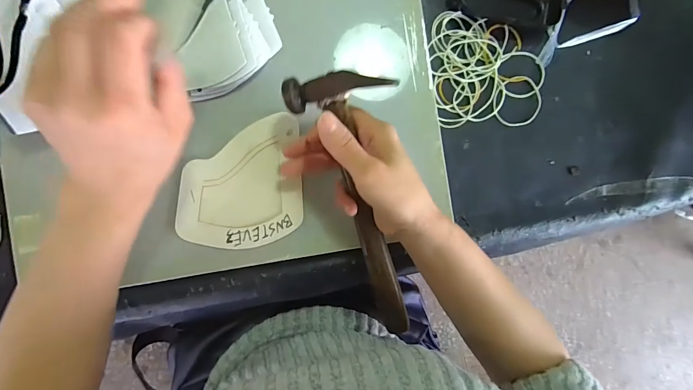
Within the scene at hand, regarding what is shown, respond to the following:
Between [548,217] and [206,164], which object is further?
[548,217]

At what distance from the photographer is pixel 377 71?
0.343 meters

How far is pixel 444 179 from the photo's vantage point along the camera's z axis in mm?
348

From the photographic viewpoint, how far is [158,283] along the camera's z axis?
328 millimetres

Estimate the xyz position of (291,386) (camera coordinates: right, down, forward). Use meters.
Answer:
(-0.037, 0.128, 0.232)

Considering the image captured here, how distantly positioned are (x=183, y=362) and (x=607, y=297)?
1356 millimetres

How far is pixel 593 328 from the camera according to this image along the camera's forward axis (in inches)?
47.23

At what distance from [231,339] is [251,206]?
19.4 cm

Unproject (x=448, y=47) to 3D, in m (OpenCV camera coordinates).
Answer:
(0.107, -0.155, 0.365)

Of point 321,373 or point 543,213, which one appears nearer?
point 321,373

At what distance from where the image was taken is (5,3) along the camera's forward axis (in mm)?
250

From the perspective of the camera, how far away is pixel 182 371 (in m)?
0.430

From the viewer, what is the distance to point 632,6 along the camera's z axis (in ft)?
1.263

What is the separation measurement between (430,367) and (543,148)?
27.4 centimetres

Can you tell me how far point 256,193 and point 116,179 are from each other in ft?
0.421

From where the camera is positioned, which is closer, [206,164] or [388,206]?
[388,206]

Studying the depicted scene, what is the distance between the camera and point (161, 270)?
327 mm

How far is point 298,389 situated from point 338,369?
31mm

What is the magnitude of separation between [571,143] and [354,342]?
318 millimetres

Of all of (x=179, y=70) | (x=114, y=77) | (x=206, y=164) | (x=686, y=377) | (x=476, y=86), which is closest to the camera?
(x=114, y=77)

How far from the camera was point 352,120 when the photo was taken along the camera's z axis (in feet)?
0.909

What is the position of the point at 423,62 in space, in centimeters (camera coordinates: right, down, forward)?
(7.6, -13.1, 34.2)

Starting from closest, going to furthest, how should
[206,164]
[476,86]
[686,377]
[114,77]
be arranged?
[114,77] < [206,164] < [476,86] < [686,377]
